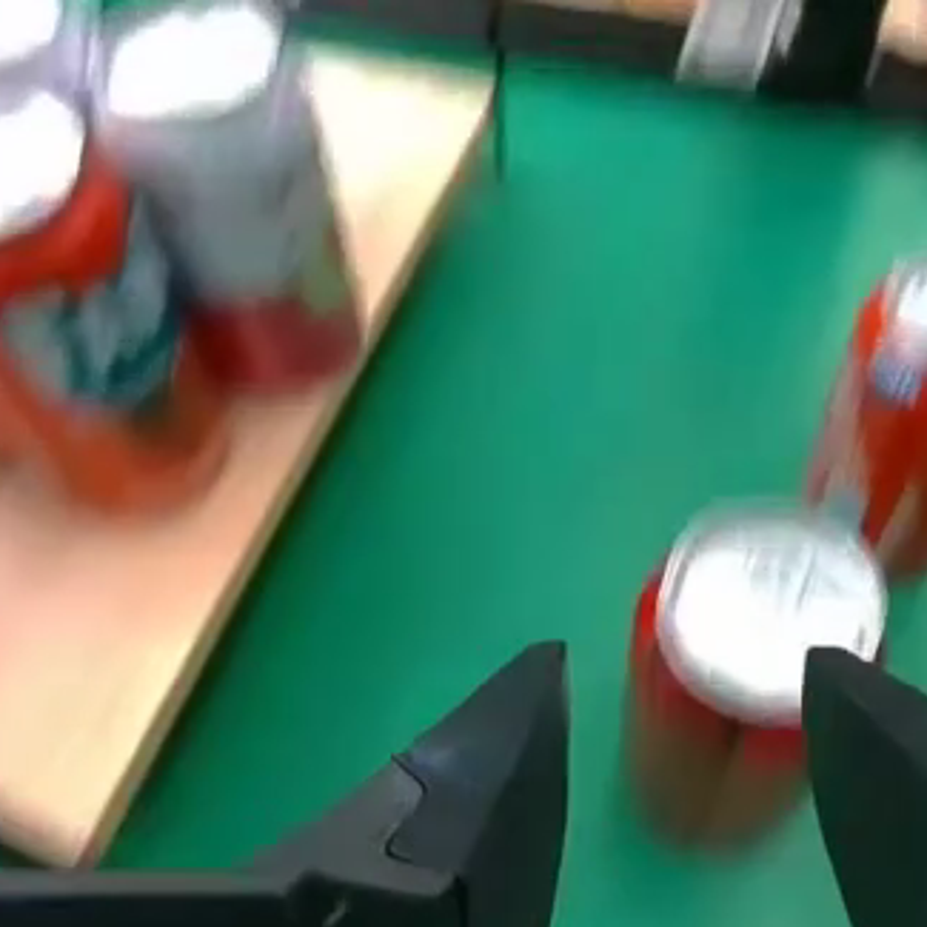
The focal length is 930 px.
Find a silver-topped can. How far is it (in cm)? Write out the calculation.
Location: (206, 118)
Edges: (158, 212), (324, 174)
Apparent size = sqrt((324 - 158)^2 + (212 - 174)^2) = 170 px
Actual size ≈ 5.2 cm
Distance = focal length * actual size / apparent size = 930 * 5.2 / 170 = 28.4 cm
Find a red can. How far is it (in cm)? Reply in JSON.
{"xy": [4, 223], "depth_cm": 22.5}
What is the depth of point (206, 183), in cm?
26.8
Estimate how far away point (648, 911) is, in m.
0.300
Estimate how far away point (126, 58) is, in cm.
26.5
